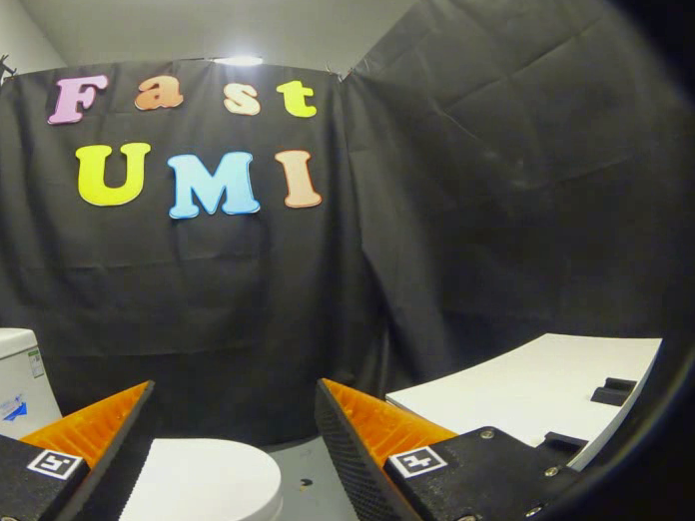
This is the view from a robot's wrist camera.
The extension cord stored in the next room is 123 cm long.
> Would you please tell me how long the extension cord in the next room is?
The extension cord is 123 cm long.
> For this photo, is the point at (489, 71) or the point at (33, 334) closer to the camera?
the point at (33, 334)
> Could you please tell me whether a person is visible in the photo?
No, nobody is visible.
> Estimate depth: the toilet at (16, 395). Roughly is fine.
31 cm
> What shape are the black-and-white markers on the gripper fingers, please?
The markers are square.
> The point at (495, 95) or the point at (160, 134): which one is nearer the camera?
the point at (495, 95)
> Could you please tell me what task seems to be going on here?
Reaching toward a white rounded lid
